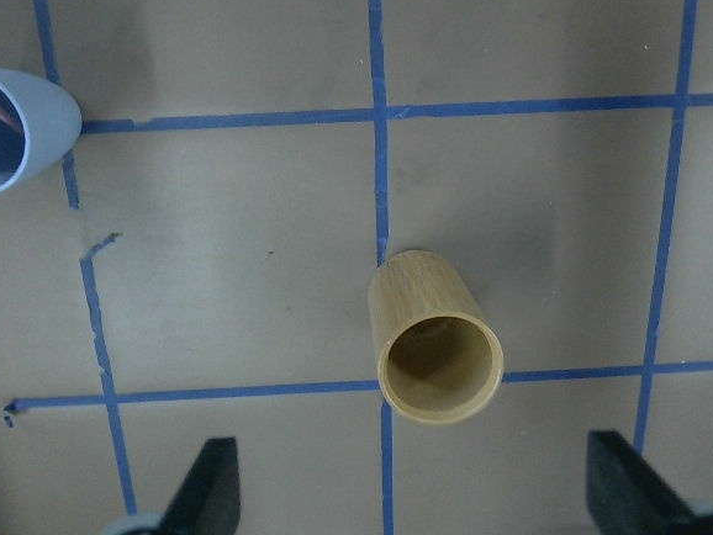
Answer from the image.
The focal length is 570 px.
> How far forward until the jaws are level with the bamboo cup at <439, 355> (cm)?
28.1 cm
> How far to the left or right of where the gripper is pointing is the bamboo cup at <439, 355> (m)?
0.044 m right
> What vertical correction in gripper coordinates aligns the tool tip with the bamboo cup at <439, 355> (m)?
0.059 m down
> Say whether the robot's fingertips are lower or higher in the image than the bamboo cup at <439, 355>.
lower
